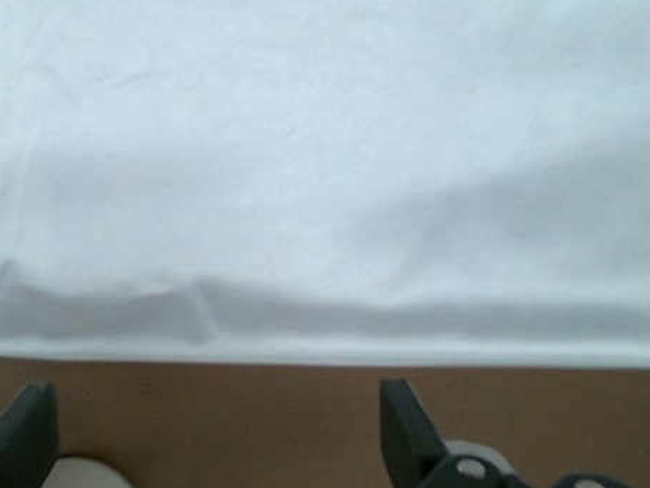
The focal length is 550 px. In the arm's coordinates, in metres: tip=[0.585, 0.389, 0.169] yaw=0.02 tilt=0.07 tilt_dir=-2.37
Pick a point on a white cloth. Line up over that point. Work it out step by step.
White cloth: at (283, 102)
Where the gripper would land: (249, 241)
Error right in the image ~ 0.021 m
Error up in the image ~ 0.082 m
Image right, in the arm's axes = (cos(yaw), sin(yaw)) = (cos(0.02), sin(0.02)) = (1.000, 0.020)
Image up, in the arm's axes = (-sin(yaw), cos(yaw)) = (-0.020, 1.000)
Move = error right * image right + error up * image up = 0.021 * (1.000, 0.020) + 0.082 * (-0.020, 1.000) = (0.019, 0.082) m
Goal = tip + move = (0.585, 0.389) + (0.019, 0.082) = (0.604, 0.471) m
Length of the move = sqrt(0.019**2 + 0.082**2) = 0.084 m
Lined up before moving (within 0.02 m)? 0.084 >= 0.02, so no
